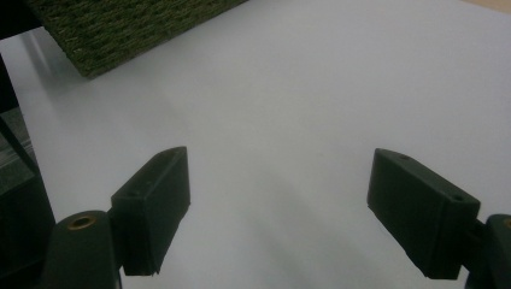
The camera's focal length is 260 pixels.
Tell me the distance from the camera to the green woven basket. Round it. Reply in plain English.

0.29 meters, roughly.

